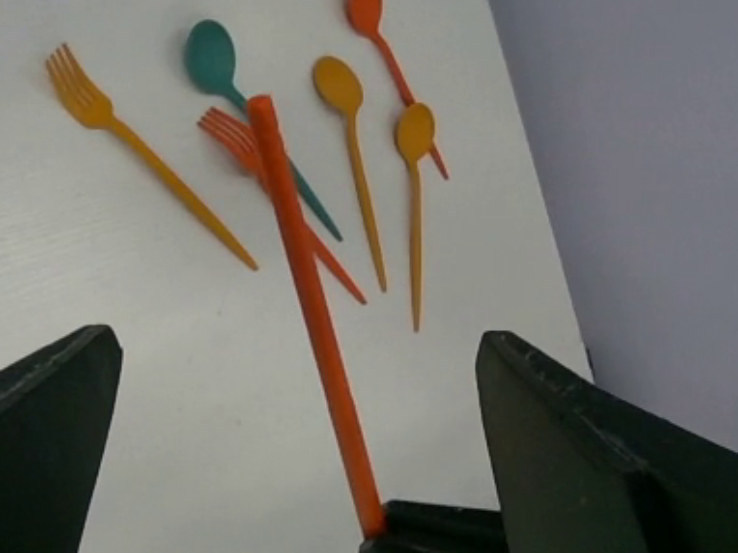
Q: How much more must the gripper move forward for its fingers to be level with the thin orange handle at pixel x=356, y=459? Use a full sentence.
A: Ignoring sideways offset, the thin orange handle at pixel x=356, y=459 is ahead of the fingertips along the approach axis by 0.9cm.
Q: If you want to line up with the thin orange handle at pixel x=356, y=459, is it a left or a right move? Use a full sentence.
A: To bring the tool in line with the thin orange handle at pixel x=356, y=459, nudge it right.
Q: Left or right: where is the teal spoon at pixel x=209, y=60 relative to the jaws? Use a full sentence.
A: In this image, the teal spoon at pixel x=209, y=60 sits on the gripper's left.
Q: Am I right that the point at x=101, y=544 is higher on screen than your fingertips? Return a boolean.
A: False.
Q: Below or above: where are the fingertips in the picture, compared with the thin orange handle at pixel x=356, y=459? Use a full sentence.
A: The fingertips appear above the thin orange handle at pixel x=356, y=459 in the picture.
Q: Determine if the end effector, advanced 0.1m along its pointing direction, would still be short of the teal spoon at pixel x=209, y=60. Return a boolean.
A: True
